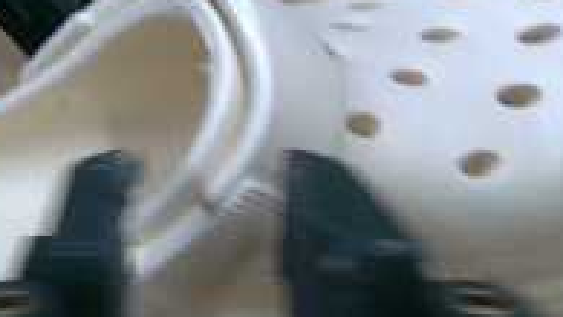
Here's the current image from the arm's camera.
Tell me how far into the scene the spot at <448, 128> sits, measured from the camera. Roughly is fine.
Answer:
It's roughly 6 in from the lens.
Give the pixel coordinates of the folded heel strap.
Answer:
<223, 96>
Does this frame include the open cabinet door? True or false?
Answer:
False.
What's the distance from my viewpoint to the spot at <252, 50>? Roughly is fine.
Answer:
Roughly 5 in.
